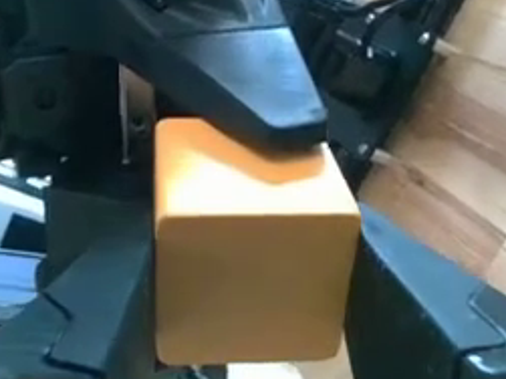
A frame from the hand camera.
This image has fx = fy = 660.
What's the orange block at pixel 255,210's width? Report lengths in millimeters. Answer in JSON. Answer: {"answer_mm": 28}
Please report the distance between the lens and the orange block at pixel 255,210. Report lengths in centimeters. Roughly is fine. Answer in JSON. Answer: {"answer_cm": 9}
